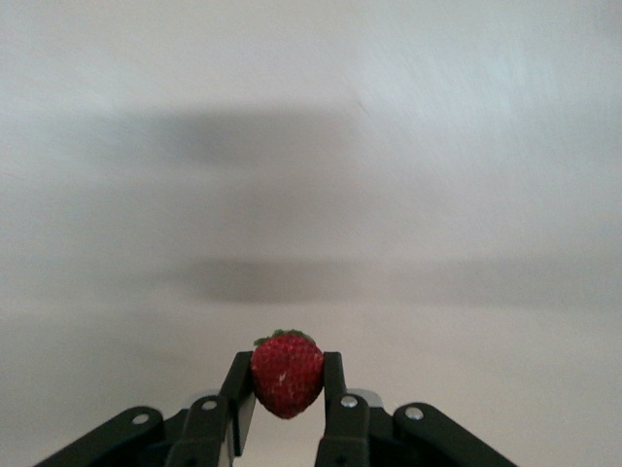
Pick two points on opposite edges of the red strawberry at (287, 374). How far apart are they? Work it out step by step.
Physical size ≈ 3.3 cm
Edges: (287, 331), (287, 418)
Apparent size = 418 - 331 = 87 px
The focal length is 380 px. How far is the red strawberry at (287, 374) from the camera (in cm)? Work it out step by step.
Depth = focal length × physical size / apparent size = 380 × 3.3 / 87 = 14.4 cm
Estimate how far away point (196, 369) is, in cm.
28.7
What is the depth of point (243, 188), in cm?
24.0
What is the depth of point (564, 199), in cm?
22.5
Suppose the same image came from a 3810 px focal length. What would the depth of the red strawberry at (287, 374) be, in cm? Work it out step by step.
Depth = focal length × physical size / apparent size = 3810 × 3.3 / 87 = 144.5 cm
